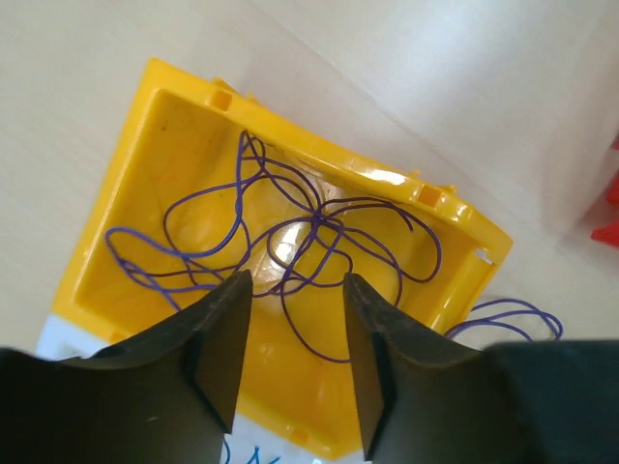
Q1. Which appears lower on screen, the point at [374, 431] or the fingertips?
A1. In the photo, the point at [374, 431] appears lower than the fingertips.

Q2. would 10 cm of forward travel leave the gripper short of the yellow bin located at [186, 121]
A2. No.

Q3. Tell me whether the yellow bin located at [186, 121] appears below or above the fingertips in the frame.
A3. The yellow bin located at [186, 121] appears above the fingertips in the frame.

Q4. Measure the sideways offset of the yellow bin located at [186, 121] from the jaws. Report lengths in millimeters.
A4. My estimate is 52 mm to the left.

